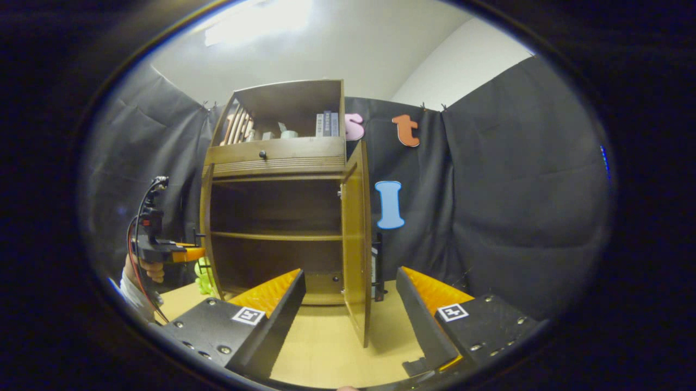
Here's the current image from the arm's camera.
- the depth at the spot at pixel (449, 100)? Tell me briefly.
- Measured from the camera, the spot at pixel (449, 100) is 109.5 centimetres away.
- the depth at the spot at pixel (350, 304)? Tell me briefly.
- Measured from the camera, the spot at pixel (350, 304) is 42.8 centimetres away.
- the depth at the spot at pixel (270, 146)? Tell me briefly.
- Measured from the camera, the spot at pixel (270, 146) is 55.5 centimetres away.
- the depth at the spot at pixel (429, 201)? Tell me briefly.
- Measured from the camera, the spot at pixel (429, 201) is 98.7 centimetres away.
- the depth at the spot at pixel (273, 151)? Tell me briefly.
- Measured from the camera, the spot at pixel (273, 151) is 55.4 centimetres away.
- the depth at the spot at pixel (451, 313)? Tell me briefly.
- Measured from the camera, the spot at pixel (451, 313) is 6.2 centimetres away.
